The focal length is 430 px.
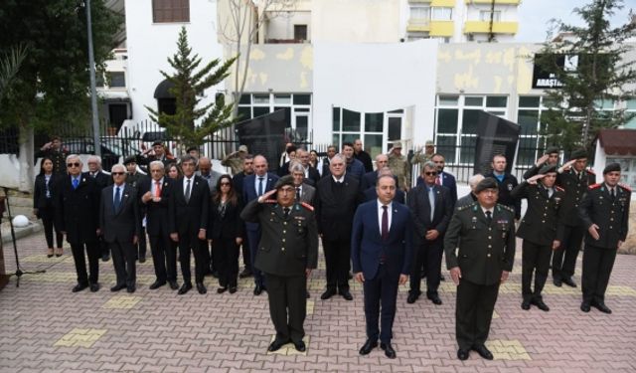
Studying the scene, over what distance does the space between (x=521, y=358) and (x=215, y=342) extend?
327cm

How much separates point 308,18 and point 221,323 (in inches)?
1067

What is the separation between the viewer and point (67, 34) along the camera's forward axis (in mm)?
10711

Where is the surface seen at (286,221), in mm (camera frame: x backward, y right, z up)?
(-4363, -320, -356)

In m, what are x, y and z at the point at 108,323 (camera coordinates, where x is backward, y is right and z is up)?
(-5.18, -2.54, -1.67)

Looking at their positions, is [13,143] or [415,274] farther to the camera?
[13,143]

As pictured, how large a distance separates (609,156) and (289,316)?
23.6 feet

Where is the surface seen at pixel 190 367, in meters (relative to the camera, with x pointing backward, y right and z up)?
(-4.22, -1.27, -1.79)

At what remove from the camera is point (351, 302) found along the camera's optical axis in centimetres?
581

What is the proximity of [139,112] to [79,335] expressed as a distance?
687 inches

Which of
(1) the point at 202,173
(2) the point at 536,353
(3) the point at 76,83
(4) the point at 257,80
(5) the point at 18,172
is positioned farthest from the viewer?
(4) the point at 257,80

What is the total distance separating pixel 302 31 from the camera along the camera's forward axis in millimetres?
29266

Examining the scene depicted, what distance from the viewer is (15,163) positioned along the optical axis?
45.2 ft

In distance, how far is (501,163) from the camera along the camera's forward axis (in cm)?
641

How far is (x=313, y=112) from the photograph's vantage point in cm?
1870

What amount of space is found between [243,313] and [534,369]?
10.9 feet

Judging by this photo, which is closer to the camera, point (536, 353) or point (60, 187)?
point (536, 353)

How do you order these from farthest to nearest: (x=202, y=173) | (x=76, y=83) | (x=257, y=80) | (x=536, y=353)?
1. (x=257, y=80)
2. (x=76, y=83)
3. (x=202, y=173)
4. (x=536, y=353)

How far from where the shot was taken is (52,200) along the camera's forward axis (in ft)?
23.5

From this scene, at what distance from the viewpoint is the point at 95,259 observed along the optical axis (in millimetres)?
6273

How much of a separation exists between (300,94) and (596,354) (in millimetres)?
16495

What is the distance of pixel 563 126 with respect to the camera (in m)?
9.72

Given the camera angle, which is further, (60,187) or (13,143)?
(13,143)
